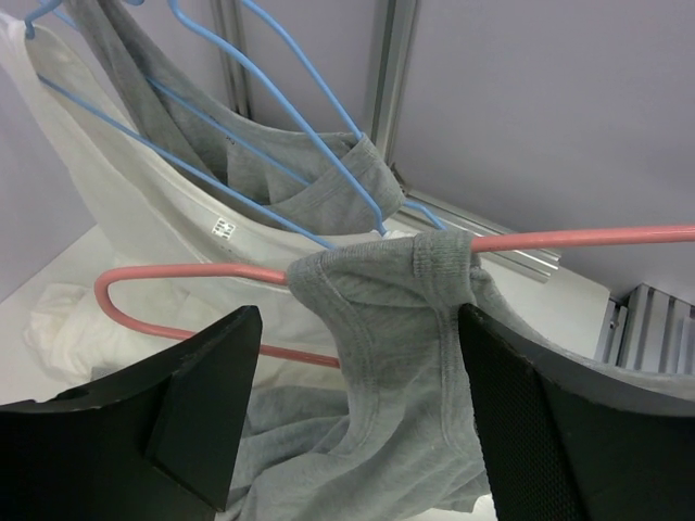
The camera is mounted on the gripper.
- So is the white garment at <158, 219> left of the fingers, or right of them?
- Left
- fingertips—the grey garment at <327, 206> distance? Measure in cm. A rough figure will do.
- 16 centimeters
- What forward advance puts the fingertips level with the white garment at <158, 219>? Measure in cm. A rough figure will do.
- 17 centimeters
